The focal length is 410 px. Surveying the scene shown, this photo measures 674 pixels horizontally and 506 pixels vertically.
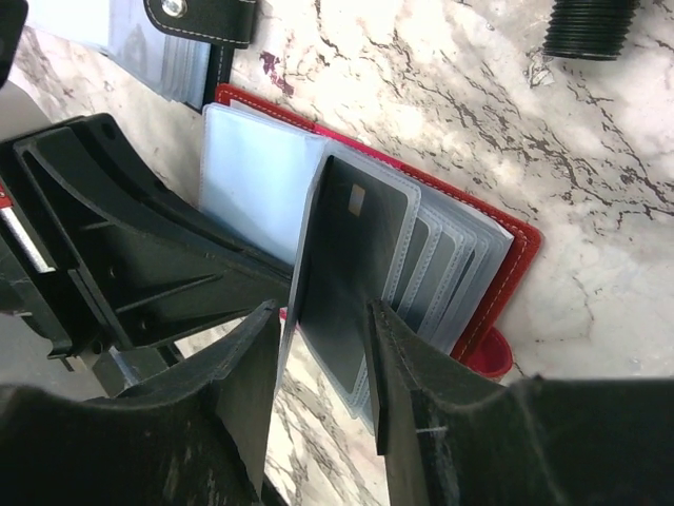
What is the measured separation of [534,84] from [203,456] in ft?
0.448

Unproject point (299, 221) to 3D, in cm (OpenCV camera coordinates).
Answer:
(-1.8, -1.5, 18.5)

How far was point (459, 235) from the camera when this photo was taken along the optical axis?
0.408 feet

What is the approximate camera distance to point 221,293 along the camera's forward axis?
19.2cm

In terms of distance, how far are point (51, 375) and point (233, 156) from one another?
47.1 cm

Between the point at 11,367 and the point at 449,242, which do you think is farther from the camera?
the point at 11,367

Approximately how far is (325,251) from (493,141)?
0.075 m

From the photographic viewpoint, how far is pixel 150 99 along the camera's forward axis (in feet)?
0.801

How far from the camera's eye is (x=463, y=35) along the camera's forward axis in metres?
0.138

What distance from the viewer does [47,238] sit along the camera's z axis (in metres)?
0.157

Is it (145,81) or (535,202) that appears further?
(145,81)

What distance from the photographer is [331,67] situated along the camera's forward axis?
17.0 cm

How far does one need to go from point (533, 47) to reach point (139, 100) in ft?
0.729

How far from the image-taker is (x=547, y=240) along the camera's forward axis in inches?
5.53

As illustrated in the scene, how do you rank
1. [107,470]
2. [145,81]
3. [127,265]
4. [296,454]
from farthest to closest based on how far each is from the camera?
[296,454], [145,81], [127,265], [107,470]

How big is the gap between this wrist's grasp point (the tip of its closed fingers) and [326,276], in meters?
0.023

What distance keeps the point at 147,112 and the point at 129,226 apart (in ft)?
0.386

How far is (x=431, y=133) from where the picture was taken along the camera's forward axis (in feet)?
0.504

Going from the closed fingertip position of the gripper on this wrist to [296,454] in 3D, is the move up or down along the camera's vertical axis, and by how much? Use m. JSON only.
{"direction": "down", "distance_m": 0.104}

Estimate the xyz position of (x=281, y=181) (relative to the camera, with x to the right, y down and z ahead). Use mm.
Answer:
(-26, -32, 181)

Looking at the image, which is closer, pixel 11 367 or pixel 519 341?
pixel 519 341

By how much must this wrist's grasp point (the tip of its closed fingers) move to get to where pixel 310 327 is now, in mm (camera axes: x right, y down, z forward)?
(-7, 12, 32)

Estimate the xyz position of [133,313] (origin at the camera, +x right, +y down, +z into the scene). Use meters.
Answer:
(-0.095, 0.026, 0.189)

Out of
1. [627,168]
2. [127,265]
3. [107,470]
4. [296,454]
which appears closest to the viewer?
[107,470]

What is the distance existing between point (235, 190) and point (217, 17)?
2.83 inches

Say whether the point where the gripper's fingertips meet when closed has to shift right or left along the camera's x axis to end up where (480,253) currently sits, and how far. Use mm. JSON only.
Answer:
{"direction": "right", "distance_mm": 49}

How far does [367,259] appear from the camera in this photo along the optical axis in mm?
152
